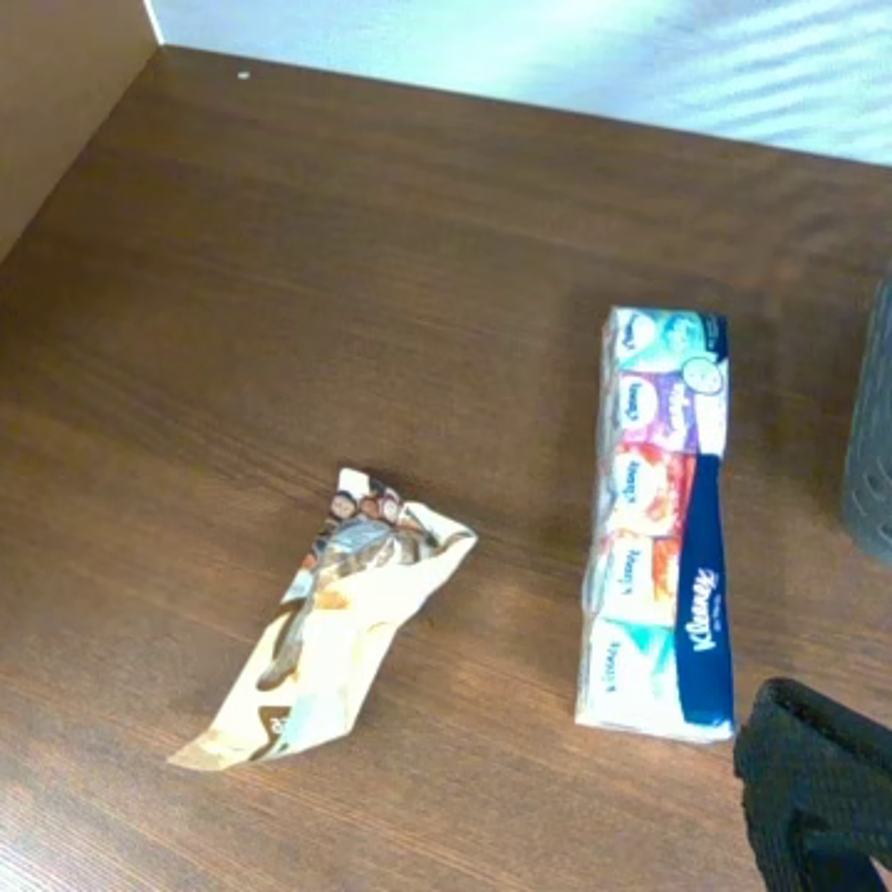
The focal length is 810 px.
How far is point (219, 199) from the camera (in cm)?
71.2
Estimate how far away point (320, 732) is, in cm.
47.3
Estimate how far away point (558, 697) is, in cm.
48.3
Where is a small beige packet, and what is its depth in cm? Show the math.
Location: (390, 548)
Endpoints: (257, 759), (410, 504)
Span in the image = √((410 − 257)² + (759 − 504)²) = 297 px
True span ≈ 17.5 cm
Depth = focal length × true span / span in the image = 810 × 17.5 / 297 = 47.7 cm
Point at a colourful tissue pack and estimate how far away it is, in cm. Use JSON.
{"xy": [660, 660], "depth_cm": 42.9}
